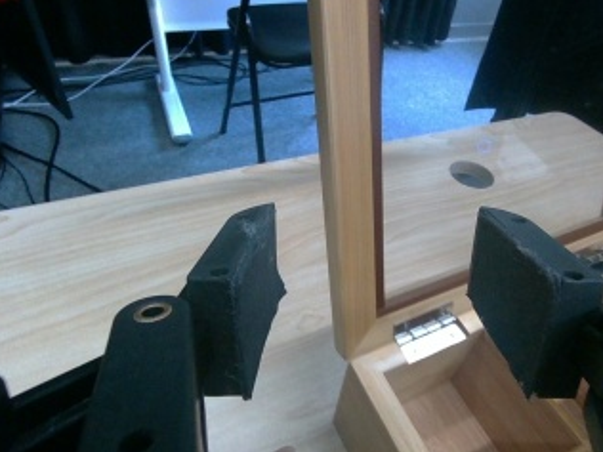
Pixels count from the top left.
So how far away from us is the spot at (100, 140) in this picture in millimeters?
roughly 1474 mm
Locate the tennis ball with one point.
This photo doesn't show any tennis ball.
